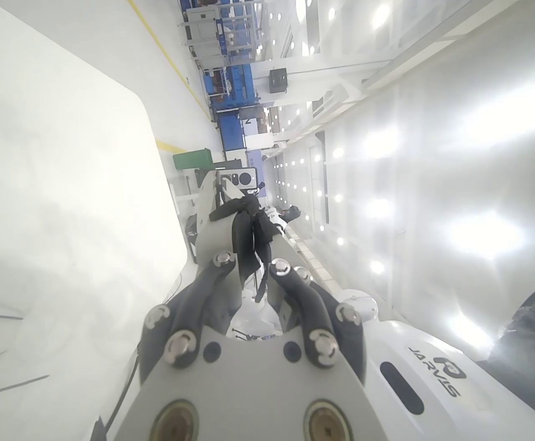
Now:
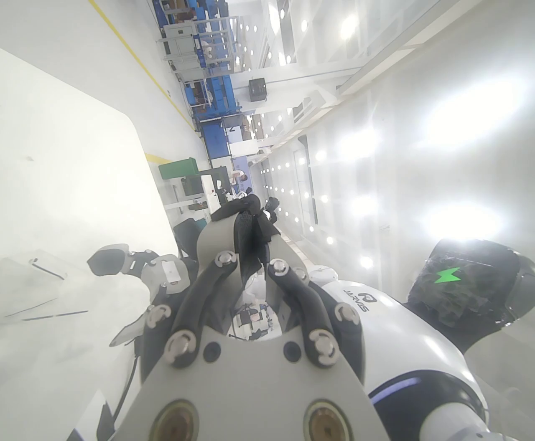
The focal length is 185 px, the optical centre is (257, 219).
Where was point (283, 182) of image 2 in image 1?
[296, 178]
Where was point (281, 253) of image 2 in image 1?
moved
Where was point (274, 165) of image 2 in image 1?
[288, 160]
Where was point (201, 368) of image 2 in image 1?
on the gripper
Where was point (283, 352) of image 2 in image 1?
on the gripper
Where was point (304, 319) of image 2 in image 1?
on the gripper
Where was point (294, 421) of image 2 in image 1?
on the gripper
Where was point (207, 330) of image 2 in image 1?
on the gripper
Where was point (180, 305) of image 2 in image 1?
on the gripper
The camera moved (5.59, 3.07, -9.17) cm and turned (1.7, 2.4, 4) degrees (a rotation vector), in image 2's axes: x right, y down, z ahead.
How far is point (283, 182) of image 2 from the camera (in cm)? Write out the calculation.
Match in image 1: (296, 178)
Lens distortion: small
With the camera's turn undone = (296, 178) rotated by (-1.7, -2.4, -4) degrees = (285, 182)
Parallax in x = 285 - 283 = 2 px, too small to triangulate
Depth by eye ≈ 688.6 cm
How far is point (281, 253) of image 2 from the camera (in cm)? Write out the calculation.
Match in image 1: it moved, so can't triangulate
Depth by eye ≈ 10.4 cm
